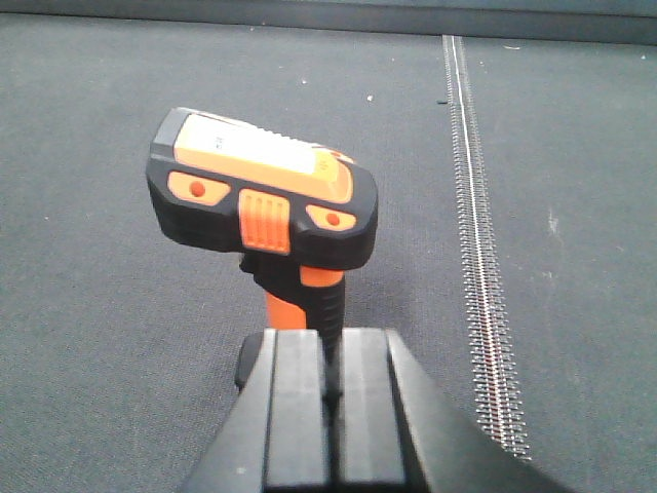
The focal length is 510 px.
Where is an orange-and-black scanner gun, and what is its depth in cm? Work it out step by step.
Position in the image: (288, 202)
Opposite edges: (148, 180), (364, 263)
Size in the image = √((364 − 148)² + (263 − 180)²) = 231 px
Actual size ≈ 9.7 cm
Distance = focal length × actual size / size in the image = 510 × 9.7 / 231 = 21.4 cm
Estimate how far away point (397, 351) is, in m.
0.103
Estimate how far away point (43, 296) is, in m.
0.387
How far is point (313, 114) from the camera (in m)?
0.590
